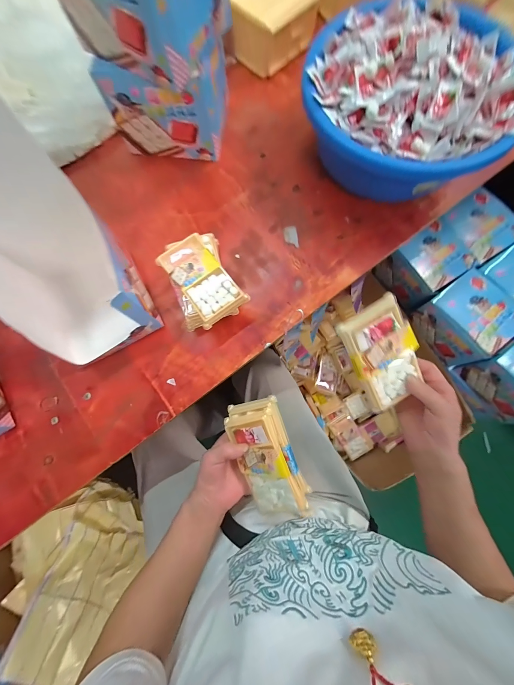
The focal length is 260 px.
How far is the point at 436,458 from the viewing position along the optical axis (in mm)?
327

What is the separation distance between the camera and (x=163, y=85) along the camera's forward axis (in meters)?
0.37

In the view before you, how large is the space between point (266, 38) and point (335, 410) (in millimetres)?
854

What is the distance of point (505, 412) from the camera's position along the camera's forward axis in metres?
0.61

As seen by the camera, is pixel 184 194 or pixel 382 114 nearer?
pixel 382 114

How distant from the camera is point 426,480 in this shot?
34.2cm

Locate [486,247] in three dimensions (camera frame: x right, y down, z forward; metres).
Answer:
(0.538, -0.224, 0.618)

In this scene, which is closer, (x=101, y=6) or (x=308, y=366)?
(x=101, y=6)

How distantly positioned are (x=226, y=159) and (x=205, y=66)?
5.11 inches

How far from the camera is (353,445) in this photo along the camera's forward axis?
0.79 meters

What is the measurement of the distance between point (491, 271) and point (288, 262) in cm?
52.1

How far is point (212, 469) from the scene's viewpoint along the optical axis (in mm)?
345

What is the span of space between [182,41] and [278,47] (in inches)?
10.79

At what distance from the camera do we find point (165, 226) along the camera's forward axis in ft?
1.55

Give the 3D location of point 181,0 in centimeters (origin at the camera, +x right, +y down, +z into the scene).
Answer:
(-8.8, -39.8, 30.6)

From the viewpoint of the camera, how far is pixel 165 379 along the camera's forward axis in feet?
1.35

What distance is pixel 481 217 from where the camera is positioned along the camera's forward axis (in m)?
0.63

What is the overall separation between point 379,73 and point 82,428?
0.66 m

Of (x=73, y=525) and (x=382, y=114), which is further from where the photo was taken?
(x=73, y=525)

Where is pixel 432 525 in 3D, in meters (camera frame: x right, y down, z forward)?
(0.230, 0.239, 0.345)

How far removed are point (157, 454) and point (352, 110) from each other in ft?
2.21

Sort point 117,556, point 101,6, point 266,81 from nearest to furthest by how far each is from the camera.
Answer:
1. point 101,6
2. point 266,81
3. point 117,556

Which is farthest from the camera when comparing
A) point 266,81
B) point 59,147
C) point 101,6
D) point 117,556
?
point 117,556
